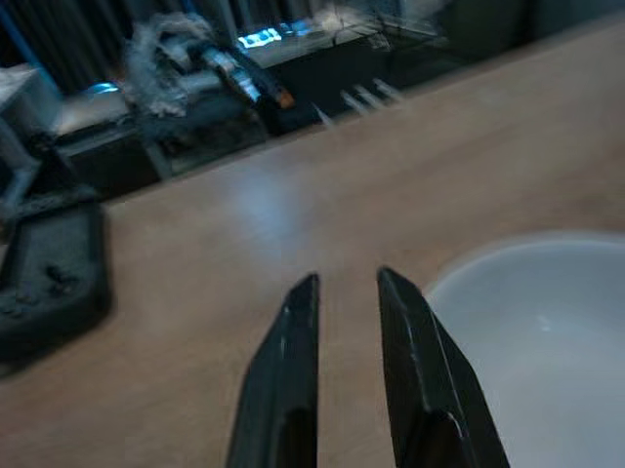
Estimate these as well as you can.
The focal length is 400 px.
**Can you tell if the point at (85, 216) is closer to the camera than the point at (423, 421)?**
no

**Taking 0.4 m as the threshold, is the point at (339, 134) beyond it from the camera?**
yes

**Can you tell how far the point at (451, 354) is from the camera (metres)? Round it.**
0.07

**How much greater is the camera distance to the point at (322, 213) than to the point at (475, 376) (metres)? Round it.**
0.29

**Give me the depth of the point at (10, 392). [metres] Round it.**
0.28

**How much is the distance from the point at (10, 392) to the point at (339, 134) (metres)? Round it.**
0.39

**Distance, the point at (85, 216) to the point at (423, 421) (metres)? Round it.**
0.43

